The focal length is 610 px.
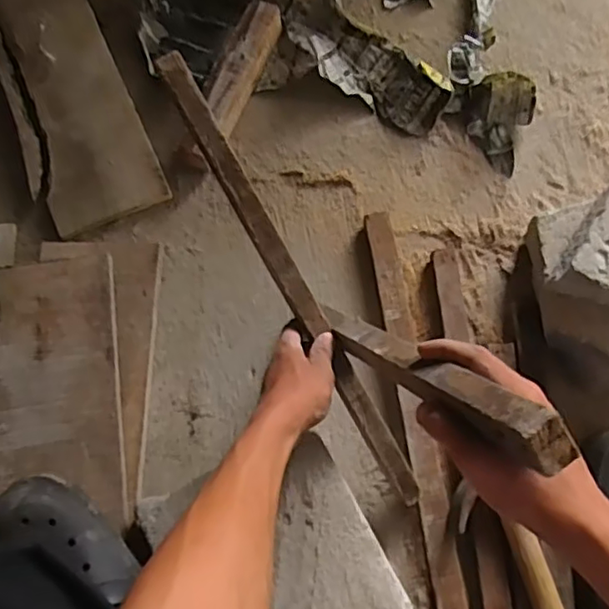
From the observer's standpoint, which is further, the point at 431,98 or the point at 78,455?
the point at 431,98

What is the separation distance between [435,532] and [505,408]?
357 mm

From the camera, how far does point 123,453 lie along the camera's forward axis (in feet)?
2.217

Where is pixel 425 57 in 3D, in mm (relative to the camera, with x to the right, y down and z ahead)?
(167, -343, 853)

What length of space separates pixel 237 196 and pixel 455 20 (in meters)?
0.499

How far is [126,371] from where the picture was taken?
709 millimetres

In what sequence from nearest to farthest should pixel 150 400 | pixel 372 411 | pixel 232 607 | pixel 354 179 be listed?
pixel 232 607
pixel 372 411
pixel 150 400
pixel 354 179

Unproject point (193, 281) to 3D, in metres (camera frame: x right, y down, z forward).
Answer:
(-0.139, -0.029, 0.765)

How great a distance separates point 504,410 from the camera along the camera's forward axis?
1.130 ft

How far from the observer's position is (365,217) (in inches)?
29.88

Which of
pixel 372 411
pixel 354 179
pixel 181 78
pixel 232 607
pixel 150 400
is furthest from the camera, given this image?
pixel 354 179

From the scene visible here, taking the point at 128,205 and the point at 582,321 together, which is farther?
the point at 128,205

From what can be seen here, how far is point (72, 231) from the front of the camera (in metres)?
0.774

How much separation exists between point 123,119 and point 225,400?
38.5 cm

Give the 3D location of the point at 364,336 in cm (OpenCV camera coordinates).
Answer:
(5.3, 2.8, 54.3)

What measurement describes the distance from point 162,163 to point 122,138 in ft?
0.190

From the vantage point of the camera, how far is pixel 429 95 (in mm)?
807

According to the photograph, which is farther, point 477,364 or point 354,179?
point 354,179

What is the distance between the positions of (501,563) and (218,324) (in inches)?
16.12

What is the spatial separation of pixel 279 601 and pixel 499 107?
0.641 metres

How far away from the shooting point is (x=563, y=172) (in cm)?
79.1

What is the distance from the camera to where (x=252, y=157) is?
0.810 m

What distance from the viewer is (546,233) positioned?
69.6 centimetres
